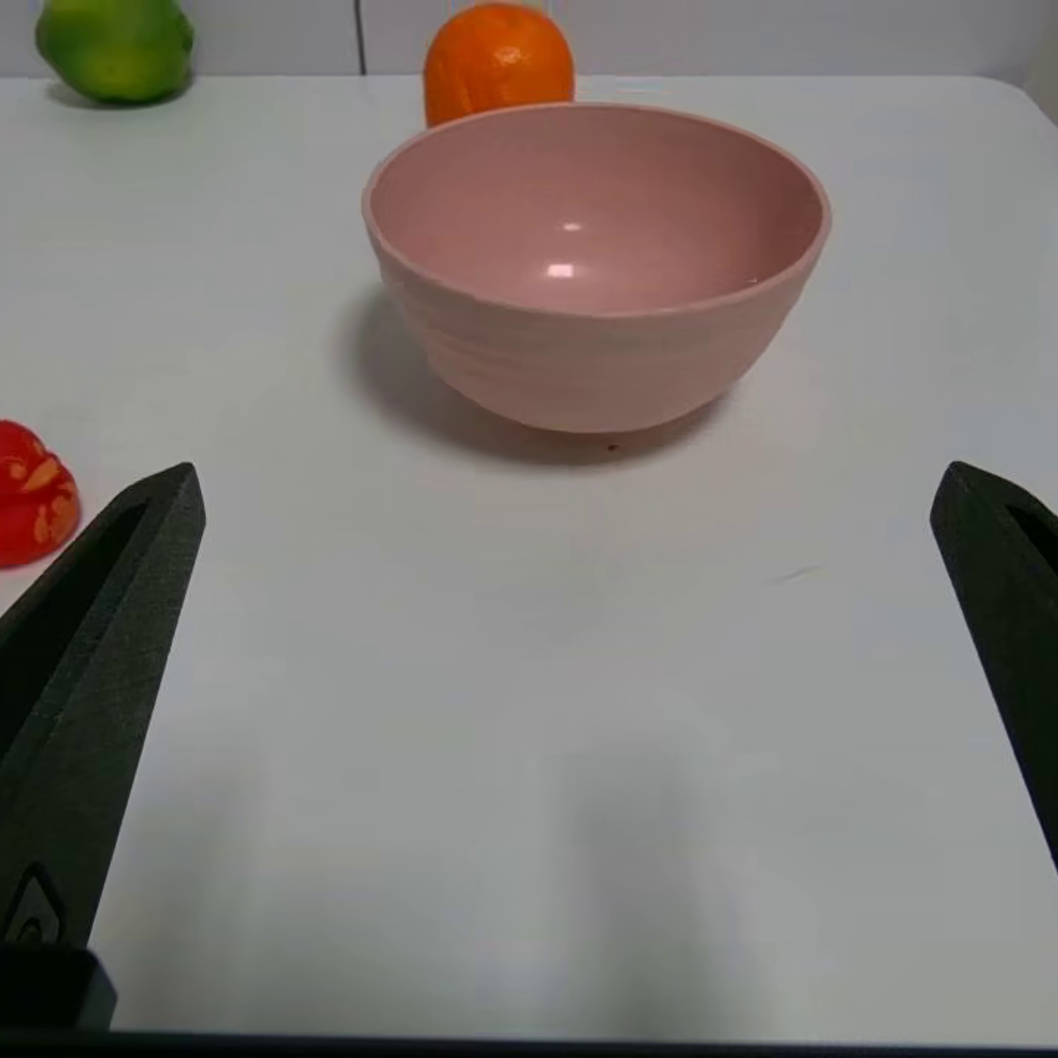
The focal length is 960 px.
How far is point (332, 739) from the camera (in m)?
0.25
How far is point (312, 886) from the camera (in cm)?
22.5
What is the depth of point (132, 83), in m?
0.55
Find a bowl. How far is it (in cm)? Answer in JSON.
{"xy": [601, 229], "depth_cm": 38.7}
